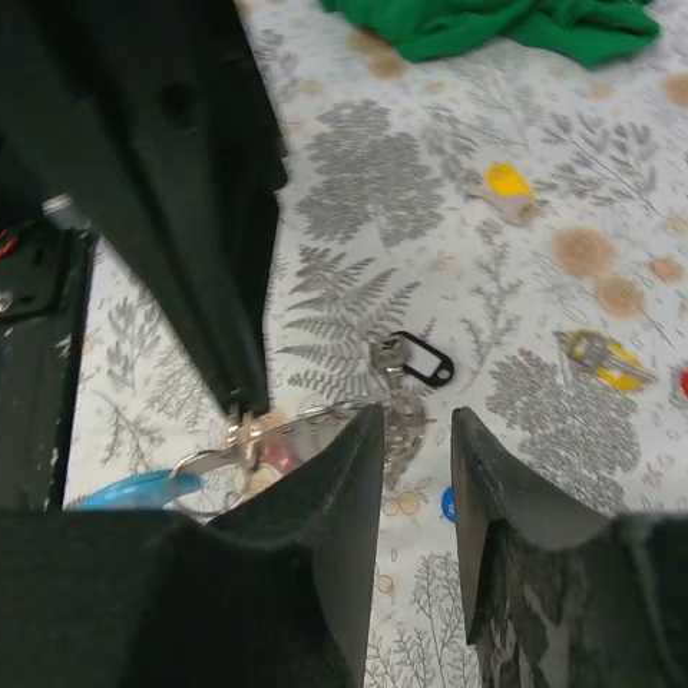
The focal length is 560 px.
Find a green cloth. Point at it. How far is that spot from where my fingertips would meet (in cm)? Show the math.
Where the fingertips would meet: pixel (416, 420), depth ≈ 14.9 cm
Green cloth: pixel (594, 32), depth ≈ 43.9 cm
Ahead = object depth − fingertip depth = 43.9 − 14.9 = 29.0 cm
Right of the fingertips ≈ 13.9 cm
Down from the fingertips ≈ -27.0 cm
Total distance = √(ahead² + right² + down²) = √(29.0² + 13.9² + (-27.0)²) = 42.0 cm
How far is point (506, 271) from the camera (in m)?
0.368
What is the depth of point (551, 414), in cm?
32.2
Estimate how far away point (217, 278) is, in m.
0.141
